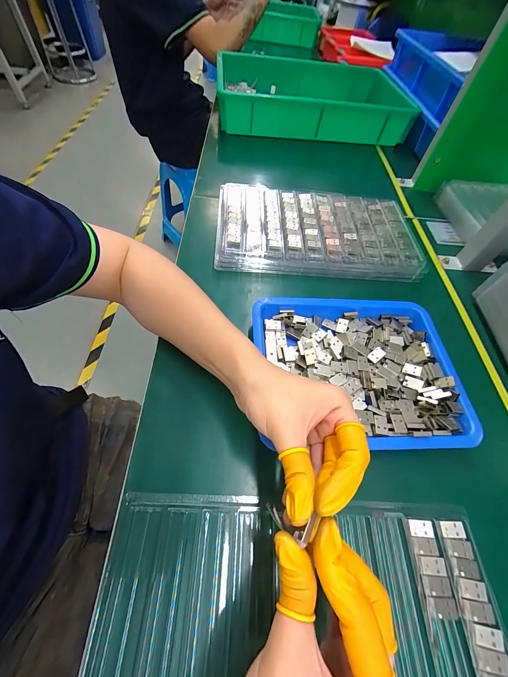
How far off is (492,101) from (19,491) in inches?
32.86

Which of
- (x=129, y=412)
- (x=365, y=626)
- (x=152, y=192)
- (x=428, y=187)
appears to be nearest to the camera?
(x=365, y=626)

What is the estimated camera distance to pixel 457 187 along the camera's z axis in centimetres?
50.8

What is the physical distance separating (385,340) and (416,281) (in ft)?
0.477

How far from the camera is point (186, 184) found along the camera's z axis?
116.1cm

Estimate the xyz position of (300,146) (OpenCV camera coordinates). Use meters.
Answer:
(0.111, -0.460, 0.661)

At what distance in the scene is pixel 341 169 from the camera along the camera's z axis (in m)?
0.621

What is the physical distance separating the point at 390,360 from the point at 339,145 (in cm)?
59.4

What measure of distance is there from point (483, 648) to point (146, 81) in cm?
134.7

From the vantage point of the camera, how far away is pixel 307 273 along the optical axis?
38.8cm

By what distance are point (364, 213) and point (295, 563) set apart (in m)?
0.461

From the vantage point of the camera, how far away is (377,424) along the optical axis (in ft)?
0.853

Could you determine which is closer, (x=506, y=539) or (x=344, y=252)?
(x=506, y=539)

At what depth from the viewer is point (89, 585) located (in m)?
0.337

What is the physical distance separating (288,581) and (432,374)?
0.253 m

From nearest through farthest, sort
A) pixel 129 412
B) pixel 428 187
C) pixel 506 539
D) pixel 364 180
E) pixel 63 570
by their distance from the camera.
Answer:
1. pixel 506 539
2. pixel 63 570
3. pixel 129 412
4. pixel 428 187
5. pixel 364 180

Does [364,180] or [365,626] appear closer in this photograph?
[365,626]

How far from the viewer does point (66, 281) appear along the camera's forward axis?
0.851ft

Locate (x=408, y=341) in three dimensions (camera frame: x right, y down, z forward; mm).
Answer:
(178, 4, 318)

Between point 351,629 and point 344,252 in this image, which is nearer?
point 351,629

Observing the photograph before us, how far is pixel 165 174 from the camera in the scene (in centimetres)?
122.9

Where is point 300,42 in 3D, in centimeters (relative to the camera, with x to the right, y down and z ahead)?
(18.2, -115.7, 107.8)

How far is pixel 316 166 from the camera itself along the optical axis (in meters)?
0.621
